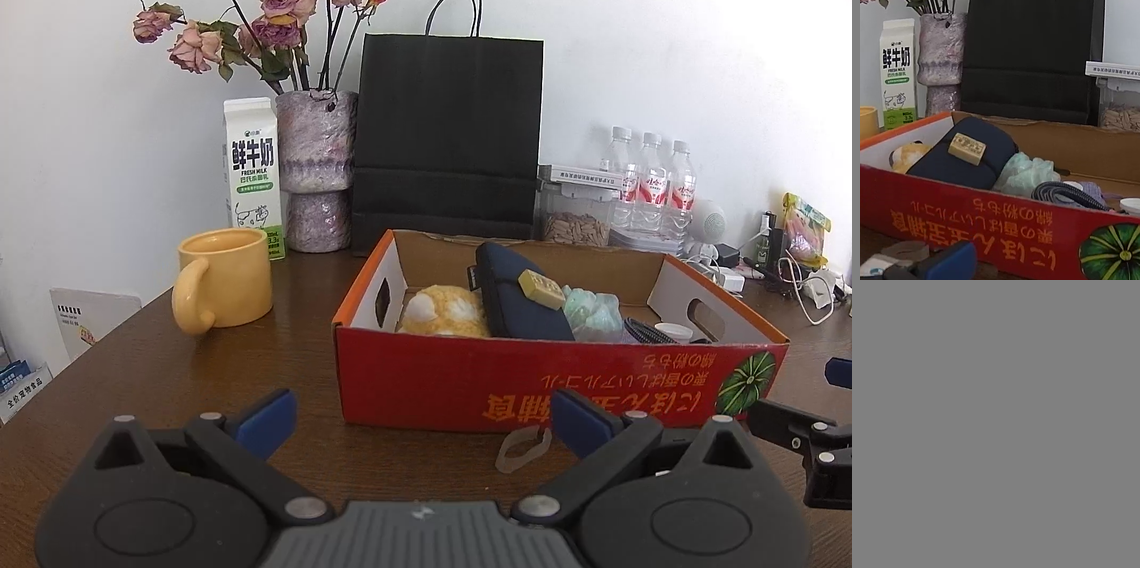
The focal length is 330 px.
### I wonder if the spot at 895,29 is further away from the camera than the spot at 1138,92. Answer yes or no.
yes

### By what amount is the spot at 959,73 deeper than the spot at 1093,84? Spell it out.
twelve centimetres

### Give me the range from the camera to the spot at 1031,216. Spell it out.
twenty-one centimetres

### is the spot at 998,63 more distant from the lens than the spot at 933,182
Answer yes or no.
yes

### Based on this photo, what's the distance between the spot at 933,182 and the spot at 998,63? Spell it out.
forty centimetres

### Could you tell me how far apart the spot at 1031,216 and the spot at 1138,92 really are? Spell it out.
thirty-seven centimetres

